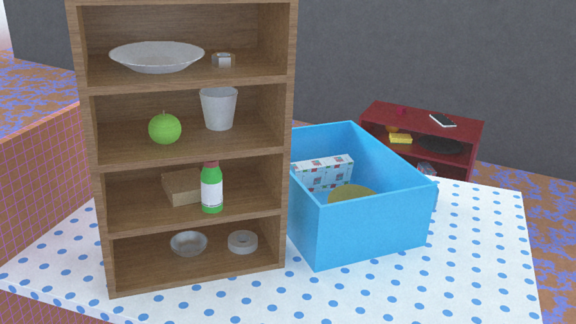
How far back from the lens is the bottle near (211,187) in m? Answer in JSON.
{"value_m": 1.011}
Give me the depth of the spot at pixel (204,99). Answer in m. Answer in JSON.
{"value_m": 1.021}
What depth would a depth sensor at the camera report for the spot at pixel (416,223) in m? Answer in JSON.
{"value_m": 1.195}
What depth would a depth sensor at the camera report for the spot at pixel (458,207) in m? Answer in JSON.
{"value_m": 1.406}
